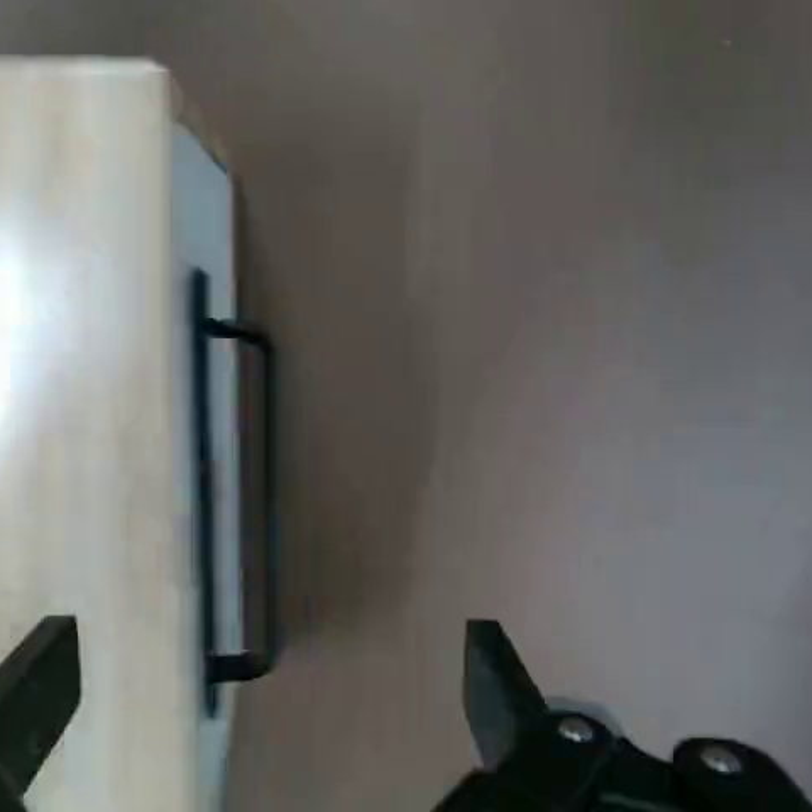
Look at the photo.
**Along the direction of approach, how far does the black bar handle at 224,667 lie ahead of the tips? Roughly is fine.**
13 cm

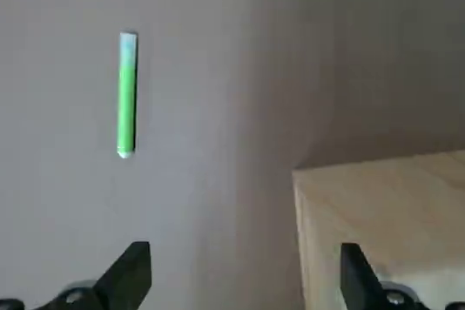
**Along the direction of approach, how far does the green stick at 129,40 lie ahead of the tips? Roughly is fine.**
21 cm

